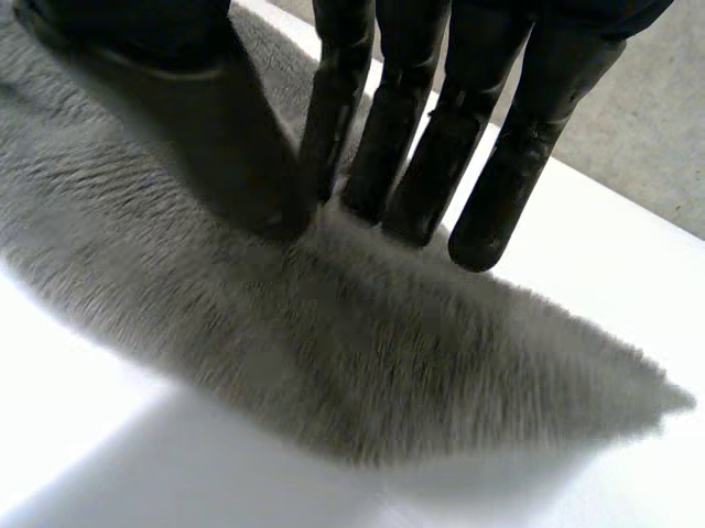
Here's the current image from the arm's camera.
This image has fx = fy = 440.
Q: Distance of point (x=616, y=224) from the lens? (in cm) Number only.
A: 45.4
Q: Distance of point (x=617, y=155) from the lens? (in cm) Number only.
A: 52.7
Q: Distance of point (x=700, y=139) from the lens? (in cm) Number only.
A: 48.3
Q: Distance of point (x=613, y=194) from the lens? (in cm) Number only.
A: 53.0
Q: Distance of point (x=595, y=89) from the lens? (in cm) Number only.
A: 51.4
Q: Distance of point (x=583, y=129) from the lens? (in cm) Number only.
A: 53.5
